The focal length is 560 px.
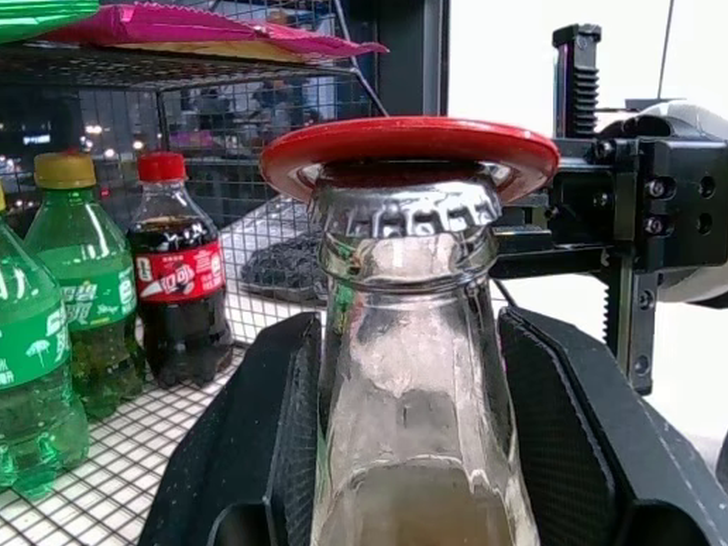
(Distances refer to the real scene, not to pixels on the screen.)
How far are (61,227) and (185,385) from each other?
0.470 ft

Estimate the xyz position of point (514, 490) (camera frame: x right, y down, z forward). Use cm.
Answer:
(2.5, 3.7, 9.2)

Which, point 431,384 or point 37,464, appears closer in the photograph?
point 431,384

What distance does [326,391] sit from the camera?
9.6 cm

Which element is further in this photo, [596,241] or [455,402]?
[596,241]

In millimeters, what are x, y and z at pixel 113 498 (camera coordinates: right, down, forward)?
(-131, 118, 282)

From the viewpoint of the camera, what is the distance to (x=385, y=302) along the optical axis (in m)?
0.087

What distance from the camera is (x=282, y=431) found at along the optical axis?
0.070 metres

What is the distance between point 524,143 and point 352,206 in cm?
2.7

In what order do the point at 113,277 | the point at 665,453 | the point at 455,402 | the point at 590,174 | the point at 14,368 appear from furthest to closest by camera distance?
the point at 113,277 > the point at 14,368 > the point at 590,174 > the point at 455,402 > the point at 665,453

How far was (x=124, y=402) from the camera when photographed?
373 millimetres

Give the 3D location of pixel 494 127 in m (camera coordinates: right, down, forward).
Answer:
(0.018, -0.020, 0.078)

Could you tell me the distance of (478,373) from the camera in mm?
87

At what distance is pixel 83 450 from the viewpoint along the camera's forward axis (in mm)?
302

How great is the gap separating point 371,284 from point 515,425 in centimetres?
3.6

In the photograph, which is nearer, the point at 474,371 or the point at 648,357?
the point at 474,371

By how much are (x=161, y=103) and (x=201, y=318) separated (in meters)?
0.210

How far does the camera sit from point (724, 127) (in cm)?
16.2

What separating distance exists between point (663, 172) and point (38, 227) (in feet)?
1.031

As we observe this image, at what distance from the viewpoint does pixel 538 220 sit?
0.518 ft

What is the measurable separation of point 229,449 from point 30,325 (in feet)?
0.778

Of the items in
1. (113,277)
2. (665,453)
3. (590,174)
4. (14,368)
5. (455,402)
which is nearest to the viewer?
(665,453)

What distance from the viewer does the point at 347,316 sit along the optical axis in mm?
91
